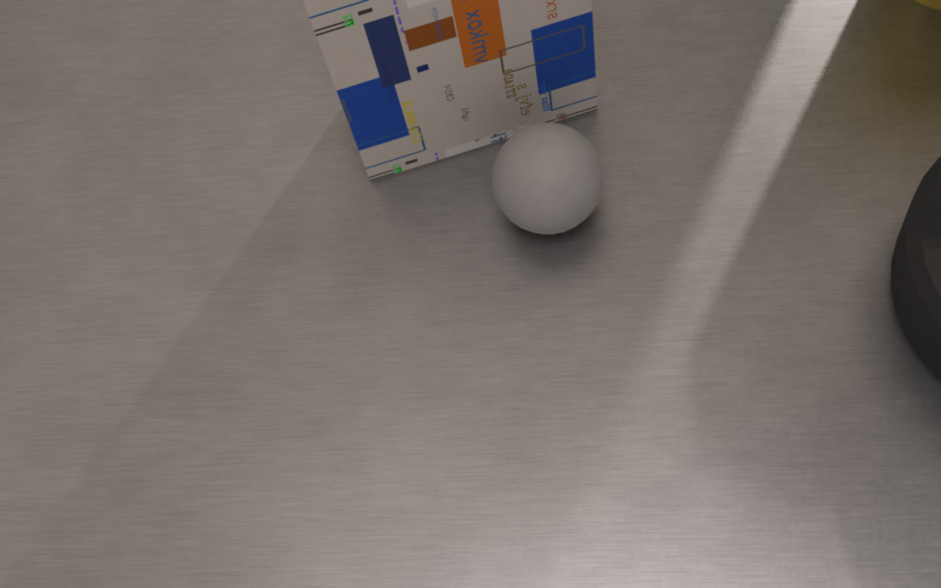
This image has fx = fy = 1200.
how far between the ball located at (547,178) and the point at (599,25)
10.3 centimeters
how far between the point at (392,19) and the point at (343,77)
3.0 centimeters
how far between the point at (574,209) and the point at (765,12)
12.9 centimeters
